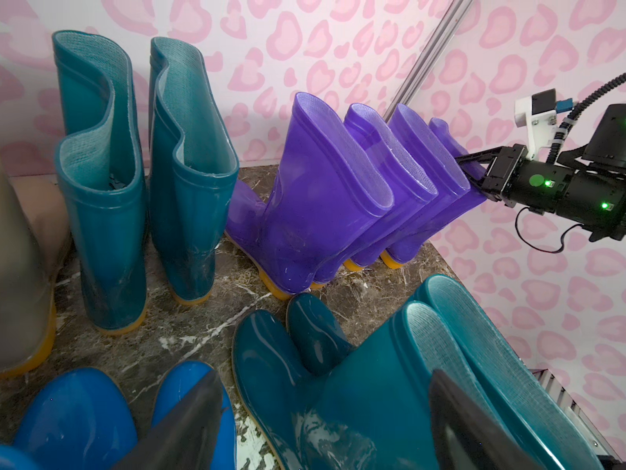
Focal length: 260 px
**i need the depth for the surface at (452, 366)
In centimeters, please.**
16.1 centimeters.

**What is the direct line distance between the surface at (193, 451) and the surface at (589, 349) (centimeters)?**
82.2 centimeters.

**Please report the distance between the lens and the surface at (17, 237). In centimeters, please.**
21.8 centimeters.

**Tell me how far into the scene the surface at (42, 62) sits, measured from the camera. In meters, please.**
0.344 meters.

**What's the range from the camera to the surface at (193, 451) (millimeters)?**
79 millimeters.

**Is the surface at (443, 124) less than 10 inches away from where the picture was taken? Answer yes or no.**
No.

